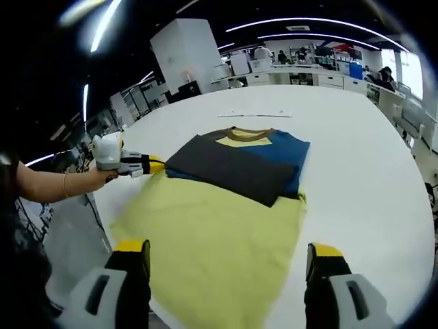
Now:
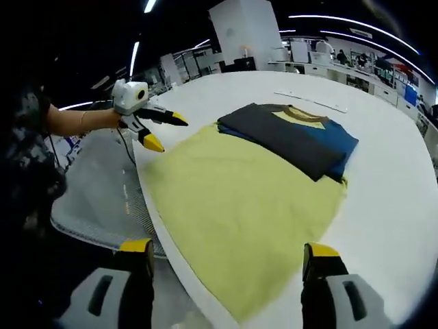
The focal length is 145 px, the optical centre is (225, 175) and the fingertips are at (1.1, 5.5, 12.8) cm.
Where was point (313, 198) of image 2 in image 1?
[272, 225]
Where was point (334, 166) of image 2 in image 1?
[287, 183]
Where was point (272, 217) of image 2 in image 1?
[234, 258]
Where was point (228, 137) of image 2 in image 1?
[177, 181]
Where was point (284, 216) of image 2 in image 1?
[245, 253]
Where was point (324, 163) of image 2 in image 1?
[276, 184]
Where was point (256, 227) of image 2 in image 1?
[221, 271]
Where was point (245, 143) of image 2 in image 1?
[194, 184]
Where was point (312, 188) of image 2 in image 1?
[268, 215]
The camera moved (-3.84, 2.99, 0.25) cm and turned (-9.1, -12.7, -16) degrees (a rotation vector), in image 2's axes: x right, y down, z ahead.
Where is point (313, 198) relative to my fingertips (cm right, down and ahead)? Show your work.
In image 1: (272, 225)
Lens distortion: too large to triangulate
Estimated depth ≈ 17.5 cm
Right of the camera ≈ 12.4 cm
Down from the camera ≈ 3.2 cm
From the fingertips = (right, down, depth) − fingertips = (12.4, 3.2, 17.5) − (1.1, 5.5, 12.8) = (11.3, -2.3, 4.7) cm
Would the fingertips close on that exact spot? no
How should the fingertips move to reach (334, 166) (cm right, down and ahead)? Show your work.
In image 1: (287, 183)
Lens distortion: too large to triangulate
Estimated depth ≈ 19.1 cm
Right of the camera ≈ 18.0 cm
Down from the camera ≈ -1.6 cm
From the fingertips = (right, down, depth) − fingertips = (18.0, -1.6, 19.1) − (1.1, 5.5, 12.8) = (16.9, -7.1, 6.3) cm
Would the fingertips close on that exact spot? no
